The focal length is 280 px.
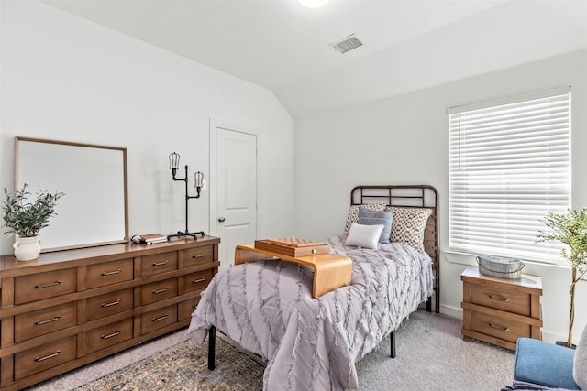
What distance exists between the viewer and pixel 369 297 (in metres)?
1.88

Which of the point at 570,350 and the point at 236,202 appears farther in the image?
the point at 236,202

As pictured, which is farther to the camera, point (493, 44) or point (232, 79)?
point (232, 79)

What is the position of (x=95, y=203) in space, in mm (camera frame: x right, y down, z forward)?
(-1833, 77, 2625)

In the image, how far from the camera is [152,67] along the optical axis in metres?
3.04

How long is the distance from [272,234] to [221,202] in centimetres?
103

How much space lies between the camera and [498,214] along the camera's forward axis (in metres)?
2.86

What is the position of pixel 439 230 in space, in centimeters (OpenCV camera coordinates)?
(166, 39, 320)

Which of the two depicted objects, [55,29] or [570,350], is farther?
[55,29]

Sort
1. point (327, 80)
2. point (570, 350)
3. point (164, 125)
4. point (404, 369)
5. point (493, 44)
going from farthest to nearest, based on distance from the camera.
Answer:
1. point (327, 80)
2. point (164, 125)
3. point (493, 44)
4. point (404, 369)
5. point (570, 350)

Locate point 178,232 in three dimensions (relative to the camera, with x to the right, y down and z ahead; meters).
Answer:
(-1.28, 0.41, 3.15)

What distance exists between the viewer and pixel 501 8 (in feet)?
7.68

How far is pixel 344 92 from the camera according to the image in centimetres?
380

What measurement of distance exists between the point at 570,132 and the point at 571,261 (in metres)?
1.16

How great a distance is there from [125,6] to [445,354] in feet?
13.0

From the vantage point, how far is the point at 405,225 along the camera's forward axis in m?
3.10

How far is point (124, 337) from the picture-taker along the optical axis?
2338 millimetres

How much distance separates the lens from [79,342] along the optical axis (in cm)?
211

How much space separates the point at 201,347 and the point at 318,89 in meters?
3.36

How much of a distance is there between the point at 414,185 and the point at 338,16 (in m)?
2.00

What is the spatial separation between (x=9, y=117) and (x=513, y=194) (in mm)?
4448

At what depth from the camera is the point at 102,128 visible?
2701 mm

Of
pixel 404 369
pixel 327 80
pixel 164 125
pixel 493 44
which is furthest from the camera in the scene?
pixel 327 80
